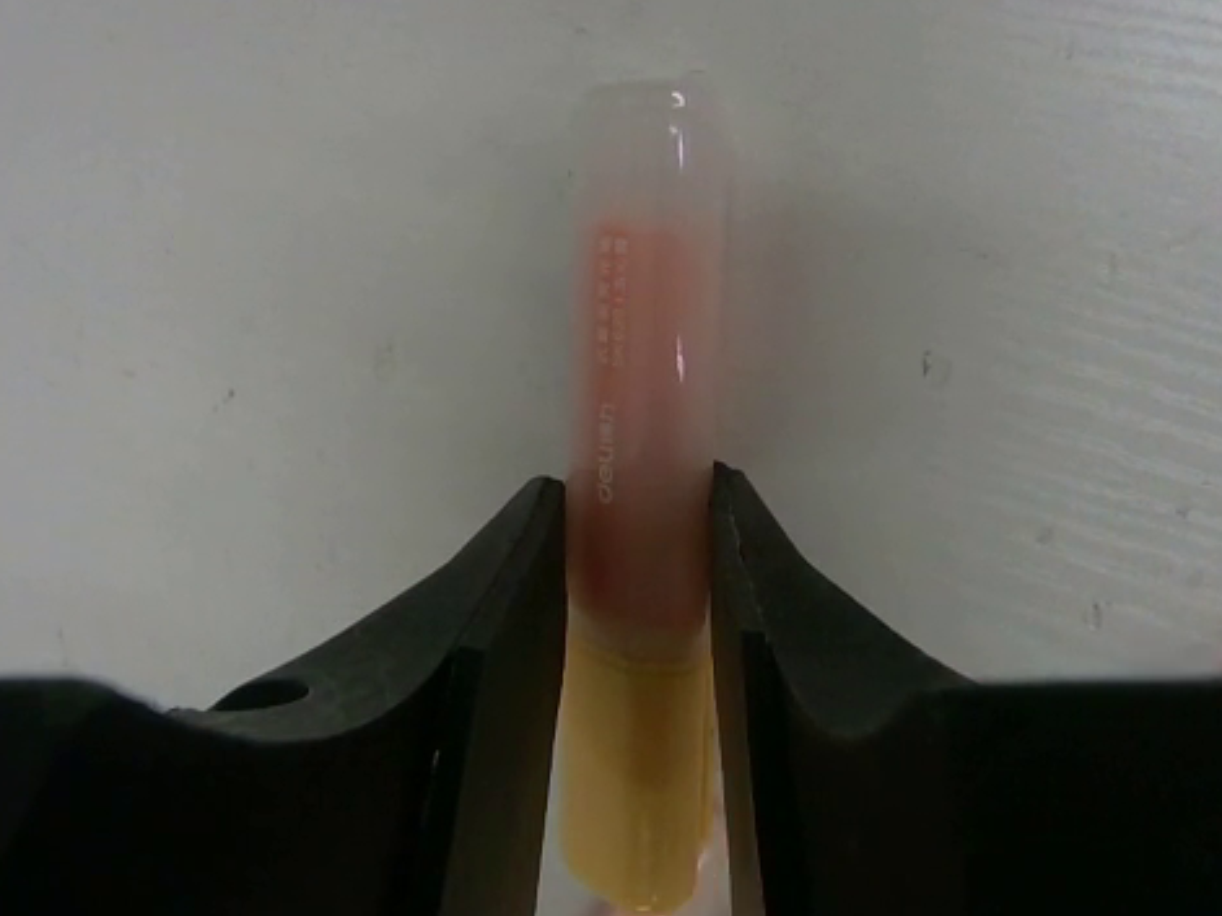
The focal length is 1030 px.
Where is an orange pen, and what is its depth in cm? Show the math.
Position in the image: (634, 746)
Endpoints: (632, 908), (655, 84)
Span in pixels = sqrt((655 - 632)^2 + (908 - 84)^2) = 824 px
Real span ≈ 12.0 cm
Depth = focal length * real span / span in pixels = 1030 * 12.0 / 824 = 15.0 cm
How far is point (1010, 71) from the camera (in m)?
0.14
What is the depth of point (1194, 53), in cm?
13.4
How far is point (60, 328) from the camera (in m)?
0.20
